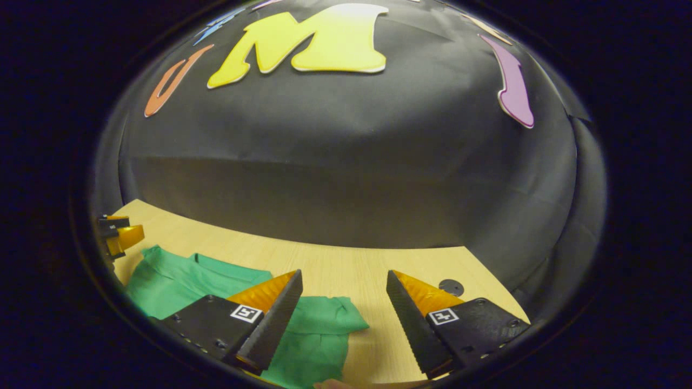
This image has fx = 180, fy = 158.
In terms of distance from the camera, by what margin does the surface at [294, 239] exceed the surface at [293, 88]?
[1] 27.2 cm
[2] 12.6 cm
[2]
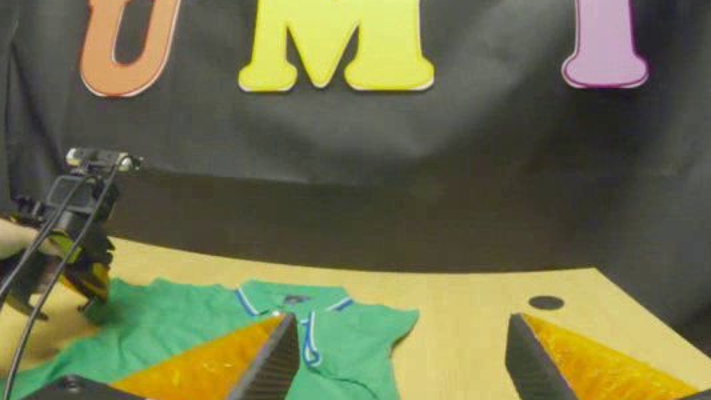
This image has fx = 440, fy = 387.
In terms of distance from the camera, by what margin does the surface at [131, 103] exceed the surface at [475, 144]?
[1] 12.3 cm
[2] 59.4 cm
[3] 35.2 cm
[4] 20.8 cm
[1]
